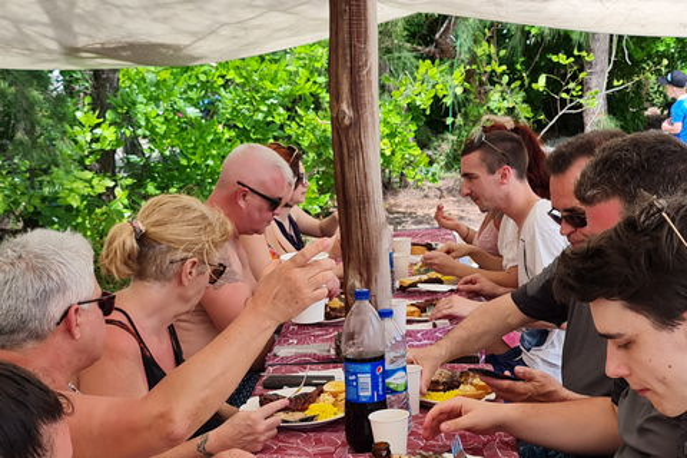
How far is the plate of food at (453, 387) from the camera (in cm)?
237.0
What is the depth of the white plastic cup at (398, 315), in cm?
304.6
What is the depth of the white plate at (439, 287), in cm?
405.5
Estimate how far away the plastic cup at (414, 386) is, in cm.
220.7
